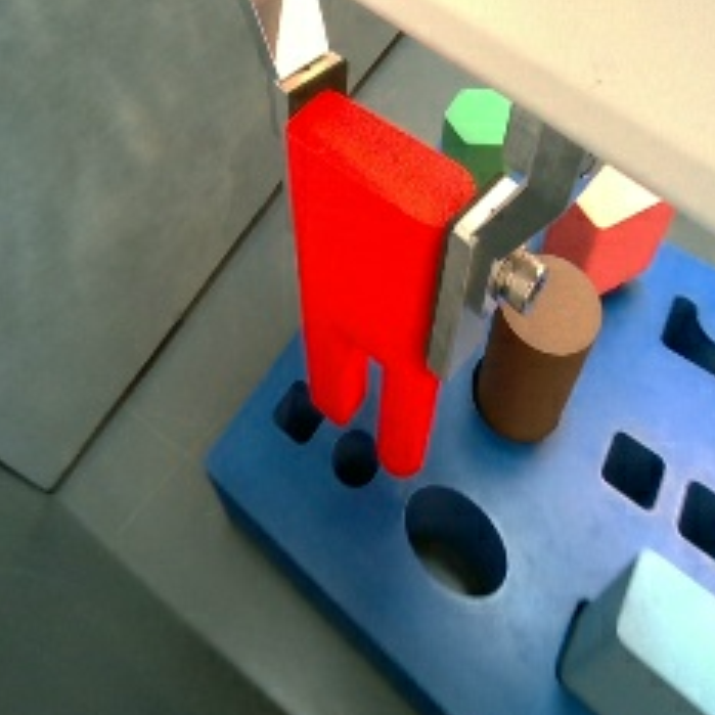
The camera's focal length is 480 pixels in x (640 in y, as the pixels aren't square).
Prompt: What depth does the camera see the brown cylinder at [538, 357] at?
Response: The depth is 186 millimeters.

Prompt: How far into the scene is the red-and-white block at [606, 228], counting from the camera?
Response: The red-and-white block at [606, 228] sits about 213 millimeters away.

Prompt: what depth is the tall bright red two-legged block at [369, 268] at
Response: Close to 130 millimeters.

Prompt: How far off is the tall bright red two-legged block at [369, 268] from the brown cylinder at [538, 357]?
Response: Roughly 89 millimeters.

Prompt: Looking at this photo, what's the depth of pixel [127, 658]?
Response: The camera is 173 millimeters from pixel [127, 658].

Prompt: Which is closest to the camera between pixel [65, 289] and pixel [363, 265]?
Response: Pixel [363, 265] is closer to the camera.

